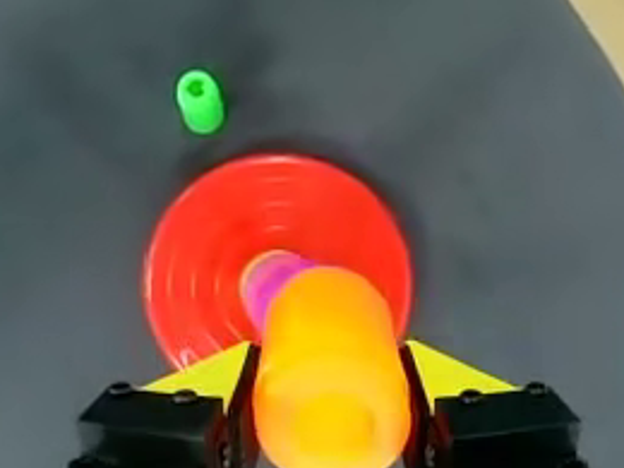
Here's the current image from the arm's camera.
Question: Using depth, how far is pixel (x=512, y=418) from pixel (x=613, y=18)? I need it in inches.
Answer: 60.4 inches.

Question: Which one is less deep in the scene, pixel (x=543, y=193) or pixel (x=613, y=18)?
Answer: Pixel (x=543, y=193).

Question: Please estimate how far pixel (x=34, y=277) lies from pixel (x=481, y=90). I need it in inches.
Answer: 13.8 inches.

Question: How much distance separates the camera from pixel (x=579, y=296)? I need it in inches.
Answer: 13.8 inches.

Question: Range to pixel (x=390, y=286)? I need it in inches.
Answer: 12.5 inches.

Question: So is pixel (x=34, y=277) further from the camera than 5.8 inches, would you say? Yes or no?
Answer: Yes.

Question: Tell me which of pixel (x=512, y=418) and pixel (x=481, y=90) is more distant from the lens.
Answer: Pixel (x=481, y=90).

